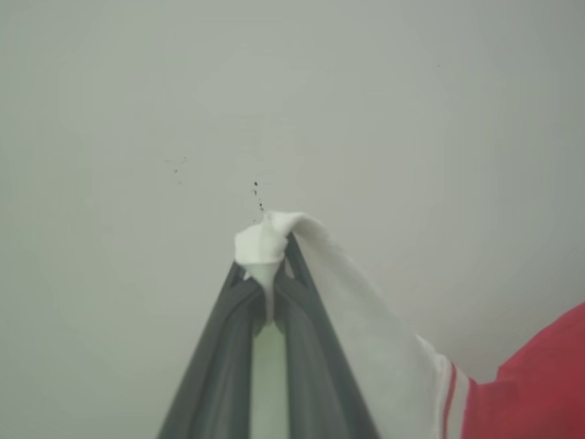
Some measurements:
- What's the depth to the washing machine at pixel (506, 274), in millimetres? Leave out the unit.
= No washing machine visible.
- Where in the image do you see the pale plain wall, and how far from the camera (in millimetres)?
= (124, 118), 389 mm
- Tell me if the spot at pixel (38, 8) is nearer to the camera than 800 mm.
= Yes.
